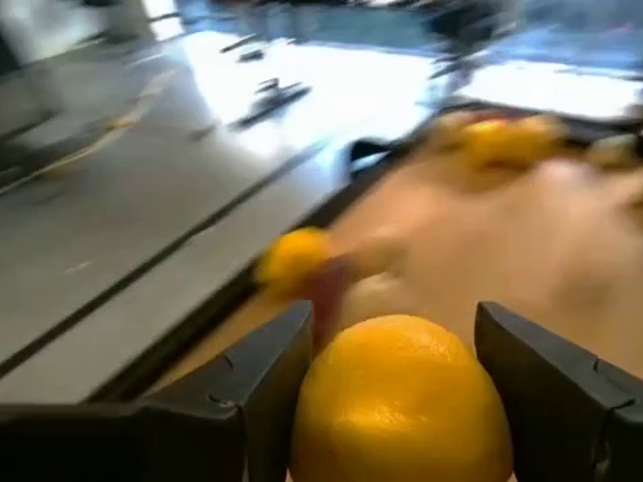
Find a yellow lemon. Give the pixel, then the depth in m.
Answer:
[394, 400], 0.073 m

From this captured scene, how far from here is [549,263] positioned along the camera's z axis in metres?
0.400

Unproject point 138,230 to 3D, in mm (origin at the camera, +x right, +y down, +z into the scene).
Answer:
(-859, -47, 2128)

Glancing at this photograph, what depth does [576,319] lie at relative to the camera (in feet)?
1.135

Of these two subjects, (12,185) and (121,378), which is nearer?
(121,378)

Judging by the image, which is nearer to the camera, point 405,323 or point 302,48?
point 405,323

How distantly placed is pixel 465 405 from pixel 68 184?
2934mm

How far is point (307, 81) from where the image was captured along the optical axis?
11.144ft

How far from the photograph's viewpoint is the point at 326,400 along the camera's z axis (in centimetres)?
7.7

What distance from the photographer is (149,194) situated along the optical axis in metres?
2.375

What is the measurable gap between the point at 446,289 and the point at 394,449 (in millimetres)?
342

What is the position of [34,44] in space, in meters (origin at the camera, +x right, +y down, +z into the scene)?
(-2.101, -1.442, 3.368)

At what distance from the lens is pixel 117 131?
309.7 cm

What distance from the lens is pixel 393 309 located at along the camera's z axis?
36.6 cm

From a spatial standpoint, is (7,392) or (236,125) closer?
(7,392)

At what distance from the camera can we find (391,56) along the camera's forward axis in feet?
11.678

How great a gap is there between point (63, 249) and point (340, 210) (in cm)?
200.4

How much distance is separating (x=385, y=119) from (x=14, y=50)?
8.392 ft
